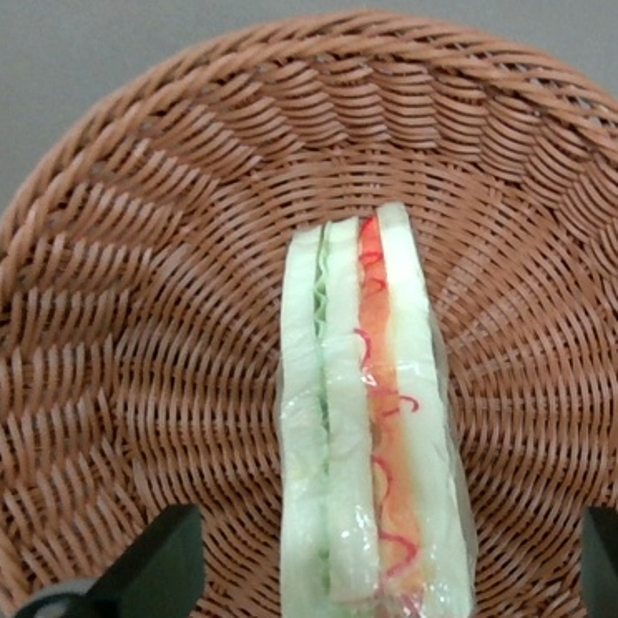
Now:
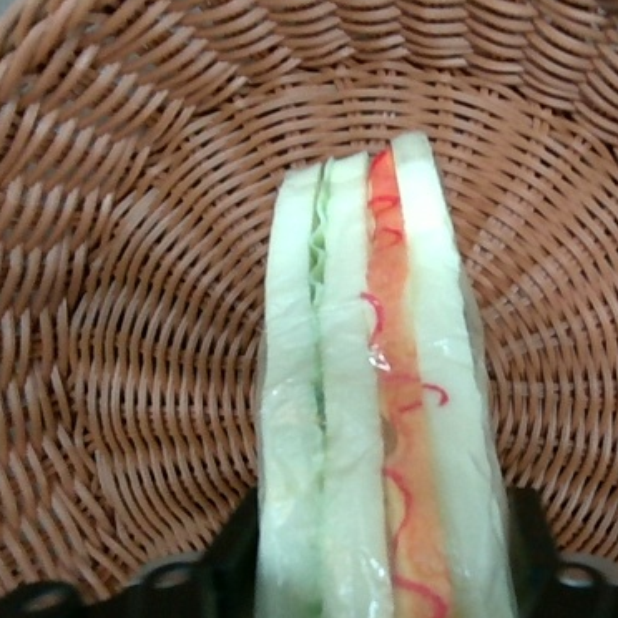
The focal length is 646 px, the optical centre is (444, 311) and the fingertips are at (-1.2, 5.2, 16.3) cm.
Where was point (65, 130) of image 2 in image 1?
[120, 201]
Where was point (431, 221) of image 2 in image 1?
[407, 273]
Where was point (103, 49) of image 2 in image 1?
[154, 140]
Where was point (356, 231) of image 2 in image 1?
[350, 281]
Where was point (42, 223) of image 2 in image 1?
[97, 273]
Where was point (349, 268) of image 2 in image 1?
[345, 309]
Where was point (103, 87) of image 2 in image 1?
[152, 167]
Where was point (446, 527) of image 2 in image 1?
[416, 495]
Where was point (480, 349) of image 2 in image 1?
[445, 370]
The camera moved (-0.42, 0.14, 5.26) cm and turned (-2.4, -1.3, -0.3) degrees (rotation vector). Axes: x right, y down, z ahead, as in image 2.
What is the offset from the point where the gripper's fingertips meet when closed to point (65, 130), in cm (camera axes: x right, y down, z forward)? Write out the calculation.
In image 1: (120, 201)
Lens distortion: small
Corrected for the turn = (120, 201) rotated by (2.4, 1.3, 0.3) degrees = (136, 173)
Disparity in x = 136 - 65 = 71 px
Pixels from centre = 136 - 444 = -308 px
Depth = (focal length * move right - pixels from centre * move ahead) / disparity = (646 * (-0.42) - (-308) * 5.26) / 71 = (-271.32 - (-1620.08)) / 71 = 1348.76 / 71 = 19.0 cm
Right of the camera ≈ -11.3 cm
Down from the camera ≈ -5.4 cm
From the fingertips = (right, down, depth) - fingertips = (-11.3, -5.4, 19.0) - (-1.2, 5.2, 16.3) = (-10.1, -10.6, 2.7) cm
Would closing now pinch that exact spot? no
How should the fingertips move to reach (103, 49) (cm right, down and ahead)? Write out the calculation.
In image 1: (154, 140)
Lens distortion: small
Corrected for the turn = (154, 140) rotated by (2.4, 1.3, 0.3) degrees = (169, 111)
Disparity in x = 169 - 103 = 66 px
Pixels from centre = 169 - 444 = -275 px
Depth = (focal length * move right - pixels from centre * move ahead) / disparity = (646 * (-0.42) - (-275) * 5.26) / 66 = (-271.32 - (-1446.5)) / 66 = 1175.18 / 66 = 17.8 cm
Right of the camera = (x - centre x) * depth / focal length = (103 - 444) * 17.8 / 646 = -9.4 cm
Down from the camera = (y - centre y) * depth / focal length = (49 - 311) * 17.8 / 646 = -7.2 cm
From the fingertips = (right, down, depth) - fingertips = (-9.4, -7.2, 17.8) - (-1.2, 5.2, 16.3) = (-8.2, -12.4, 1.5) cm
Would closing now pinch that exact spot? no
